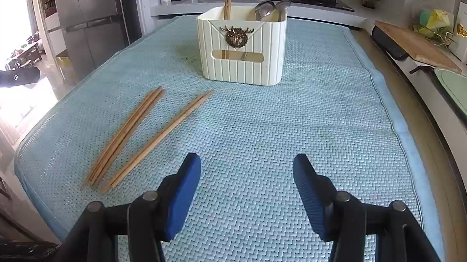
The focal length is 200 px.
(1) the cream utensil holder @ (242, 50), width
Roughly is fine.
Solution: approximately 156 millimetres
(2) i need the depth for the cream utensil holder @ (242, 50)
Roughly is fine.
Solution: approximately 344 millimetres
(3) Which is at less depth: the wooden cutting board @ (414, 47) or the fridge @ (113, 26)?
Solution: the wooden cutting board
